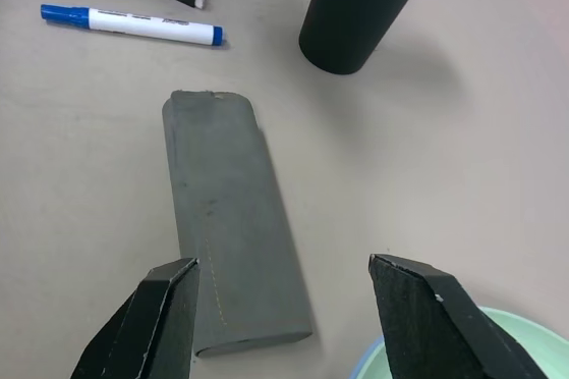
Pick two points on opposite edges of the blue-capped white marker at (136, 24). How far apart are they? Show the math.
Physical span: about 12.4 cm
Edges: (41, 11), (222, 37)
Span in the image = sqrt((222 - 41)^2 + (37 - 11)^2) = 183 px
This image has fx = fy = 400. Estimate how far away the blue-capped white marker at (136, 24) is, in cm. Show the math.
Distance = focal length * physical span / span in the image = 400 * 12.4 / 183 = 27.1 cm
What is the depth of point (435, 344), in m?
0.07
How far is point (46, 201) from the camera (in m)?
0.22
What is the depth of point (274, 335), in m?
0.19
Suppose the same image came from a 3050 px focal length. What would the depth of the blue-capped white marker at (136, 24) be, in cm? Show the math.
Distance = focal length * physical span / span in the image = 3050 * 12.4 / 183 = 206.7 cm
